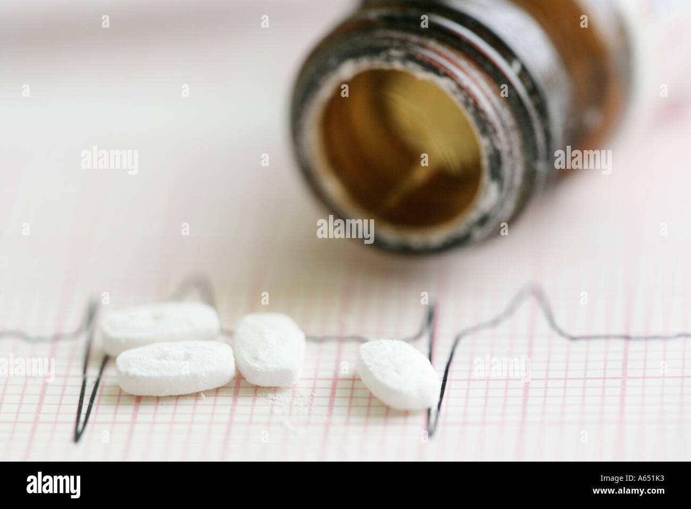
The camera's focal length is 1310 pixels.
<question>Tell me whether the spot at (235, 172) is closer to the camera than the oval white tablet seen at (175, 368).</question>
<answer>nope</answer>
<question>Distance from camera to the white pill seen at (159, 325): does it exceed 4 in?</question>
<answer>nope</answer>
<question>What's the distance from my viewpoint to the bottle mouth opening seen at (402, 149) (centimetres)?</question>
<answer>The z-distance from the camera to the bottle mouth opening seen at (402, 149) is 8 cm.</answer>
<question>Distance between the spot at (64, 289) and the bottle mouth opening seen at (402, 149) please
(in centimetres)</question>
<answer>A straight line from the spot at (64, 289) to the bottle mouth opening seen at (402, 149) would be 2 cm long.</answer>
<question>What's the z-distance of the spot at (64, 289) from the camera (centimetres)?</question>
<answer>The spot at (64, 289) lies at roughly 8 cm from the camera.</answer>
